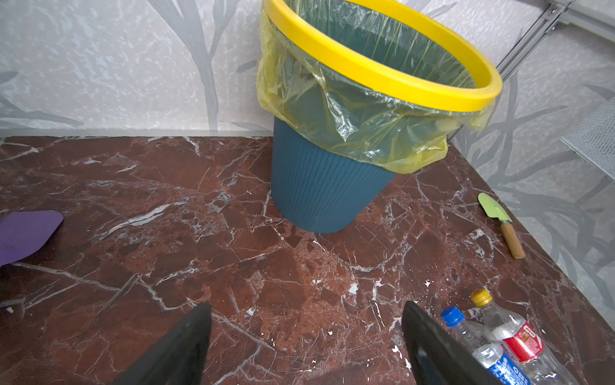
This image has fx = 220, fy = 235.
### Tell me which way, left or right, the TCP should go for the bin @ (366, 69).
Right.

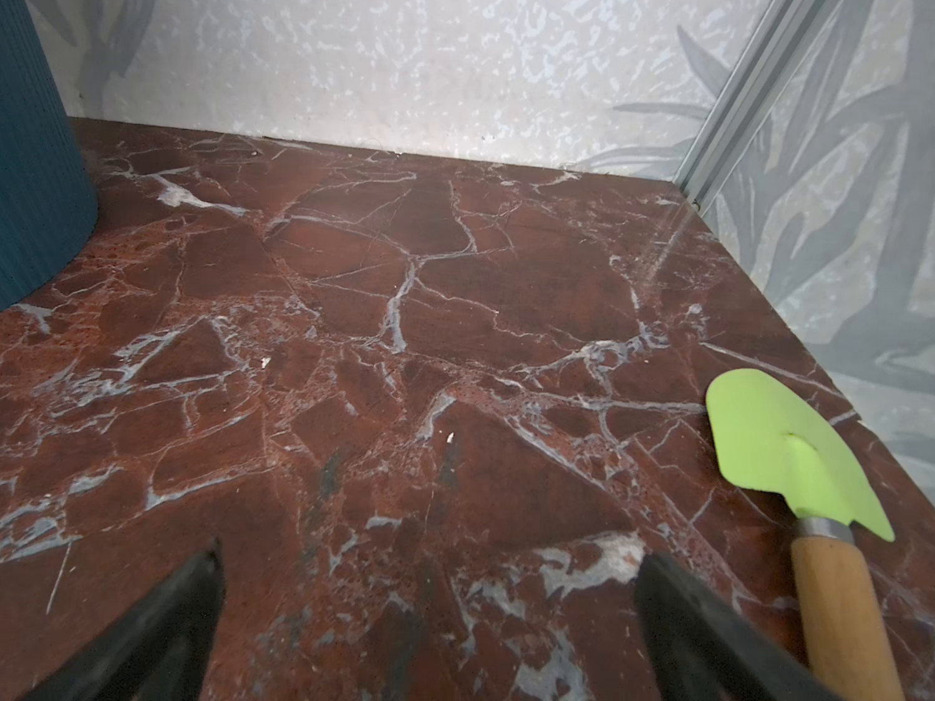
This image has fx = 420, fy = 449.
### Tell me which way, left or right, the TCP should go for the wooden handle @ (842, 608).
Right.

